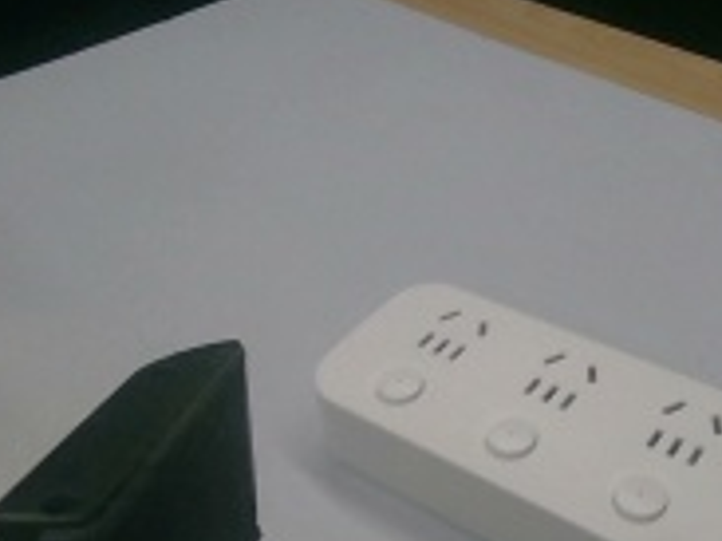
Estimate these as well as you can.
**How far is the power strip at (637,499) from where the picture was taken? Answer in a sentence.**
The image puts the power strip at (637,499) at a depth of 22.0 cm.

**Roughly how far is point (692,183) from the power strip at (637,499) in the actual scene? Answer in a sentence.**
Between point (692,183) and the power strip at (637,499), the distance is 22.0 cm.

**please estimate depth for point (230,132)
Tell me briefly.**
The distance from the camera to point (230,132) is 49.7 cm.

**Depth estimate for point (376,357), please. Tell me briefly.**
The distance between the lens and point (376,357) is 28.2 cm.

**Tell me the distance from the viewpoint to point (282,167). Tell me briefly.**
Looking through the camera, point (282,167) is about 45.7 cm away.

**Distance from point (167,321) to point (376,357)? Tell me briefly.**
The distance separating point (376,357) and point (167,321) is roughly 11.8 cm.

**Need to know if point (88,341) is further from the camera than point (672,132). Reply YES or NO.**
NO.

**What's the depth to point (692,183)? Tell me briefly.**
The camera is separated from point (692,183) by 39.6 cm.

